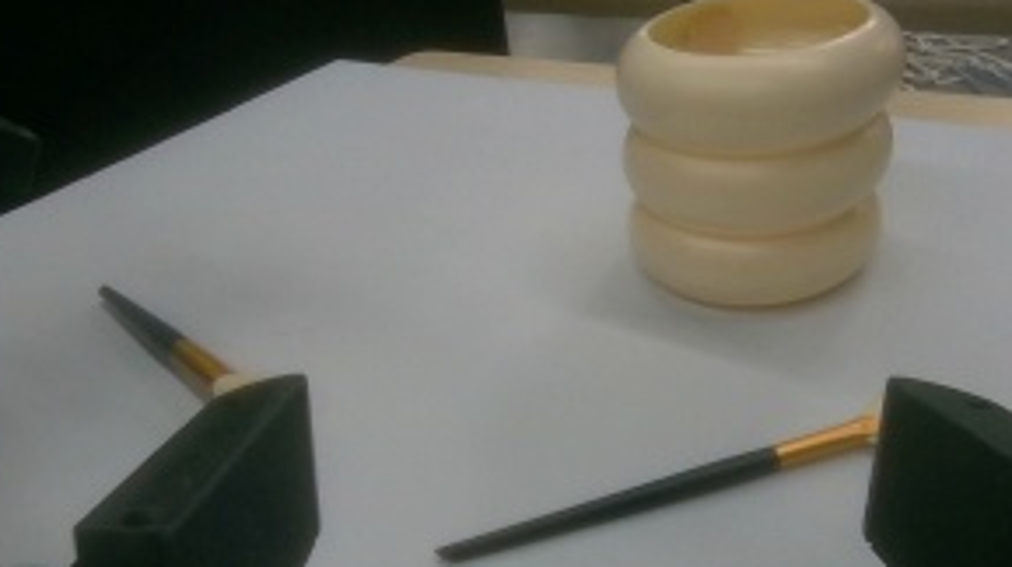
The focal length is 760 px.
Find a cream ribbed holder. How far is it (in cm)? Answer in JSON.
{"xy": [761, 71], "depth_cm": 24.7}
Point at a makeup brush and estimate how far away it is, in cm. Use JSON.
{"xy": [814, 446], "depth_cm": 23.7}
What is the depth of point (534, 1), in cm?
213.4
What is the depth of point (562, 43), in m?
2.50
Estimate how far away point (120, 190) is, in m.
0.52
